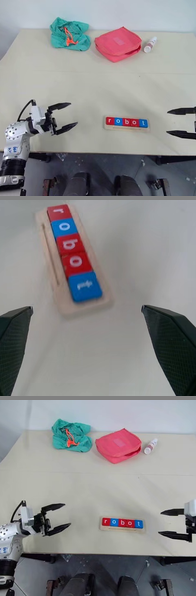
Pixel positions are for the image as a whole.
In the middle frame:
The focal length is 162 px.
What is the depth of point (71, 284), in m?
0.182
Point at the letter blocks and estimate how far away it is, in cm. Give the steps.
Pixel: (72, 251)
Opposite edges: (47, 263), (93, 252)
Apparent size = √((93 − 47)² + (263 − 252)²) = 47 px
True size ≈ 6.1 cm
Distance = focal length × true size / apparent size = 162 × 6.1 / 47 = 21.0 cm
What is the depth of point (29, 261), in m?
0.213
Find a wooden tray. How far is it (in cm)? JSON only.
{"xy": [59, 294], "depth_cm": 18.8}
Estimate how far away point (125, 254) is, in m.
0.210
